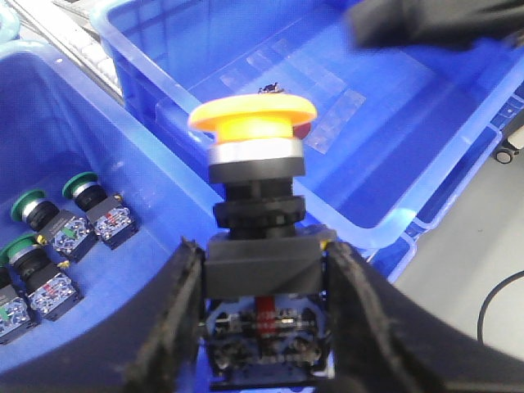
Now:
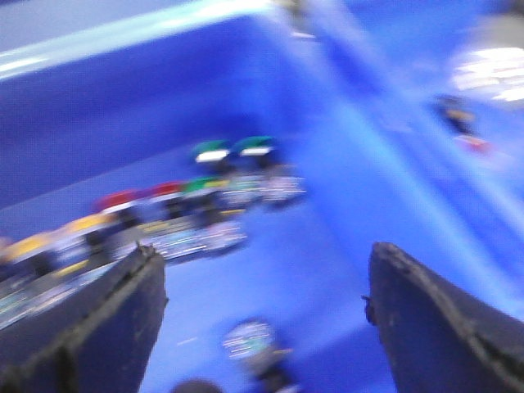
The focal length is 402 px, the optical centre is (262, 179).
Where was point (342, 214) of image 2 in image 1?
[168, 236]
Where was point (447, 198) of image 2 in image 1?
hidden
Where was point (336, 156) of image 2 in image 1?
[137, 184]
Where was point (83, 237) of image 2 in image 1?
out of view
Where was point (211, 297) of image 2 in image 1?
hidden
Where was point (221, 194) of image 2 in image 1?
[39, 251]
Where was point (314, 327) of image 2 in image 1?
hidden
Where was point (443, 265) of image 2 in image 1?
hidden
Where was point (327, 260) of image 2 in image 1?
hidden
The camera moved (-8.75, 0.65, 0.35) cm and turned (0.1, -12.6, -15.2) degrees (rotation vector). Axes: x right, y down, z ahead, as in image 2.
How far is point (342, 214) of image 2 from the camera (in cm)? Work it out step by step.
Match in image 1: (168, 236)
Lens distortion: small
Corrected for the turn = (168, 236) rotated by (-0.1, 12.6, 15.2) degrees = (246, 221)
Shift in x = 246 - 342 = -96 px
Pixels from centre = 246 - 262 = -16 px
Depth = (focal length * move right - pixels from centre * move ahead) / shift = (402 * (-8.75) - (-16) * 0.35) / (-96) = (-3517.5 - (-5.6)) / (-96) = -3511.9 / (-96) = 36.6 cm
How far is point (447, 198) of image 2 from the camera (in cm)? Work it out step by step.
Match in image 1: hidden, so can't triangulate
Estimated depth ~ 31.9 cm
